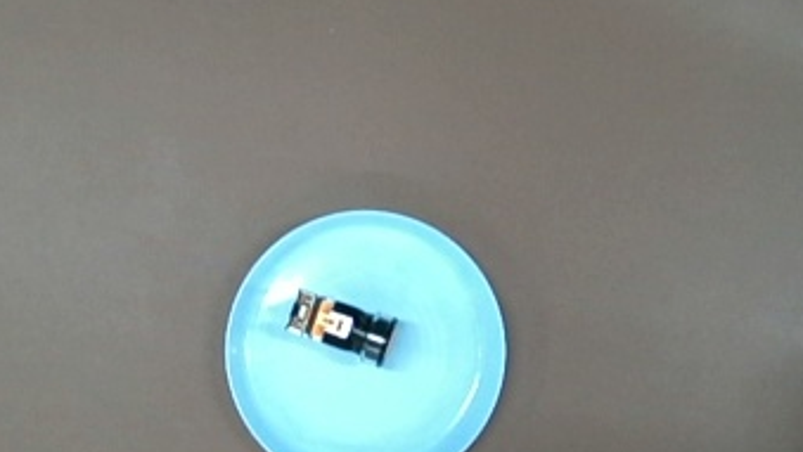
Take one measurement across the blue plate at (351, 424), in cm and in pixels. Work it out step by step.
Actual span ≈ 18.6 cm
Opposite edges: (226, 351), (505, 351)
Apparent span = 505 − 226 = 279 px
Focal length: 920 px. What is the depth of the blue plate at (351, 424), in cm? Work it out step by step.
Depth = focal length × actual span / apparent span = 920 × 18.6 / 279 = 61.3 cm
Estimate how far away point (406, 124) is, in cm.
64.1
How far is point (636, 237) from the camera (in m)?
0.63
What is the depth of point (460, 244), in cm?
63.2
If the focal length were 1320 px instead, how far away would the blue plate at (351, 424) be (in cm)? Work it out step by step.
Depth = focal length × actual span / apparent span = 1320 × 18.6 / 279 = 88.0 cm
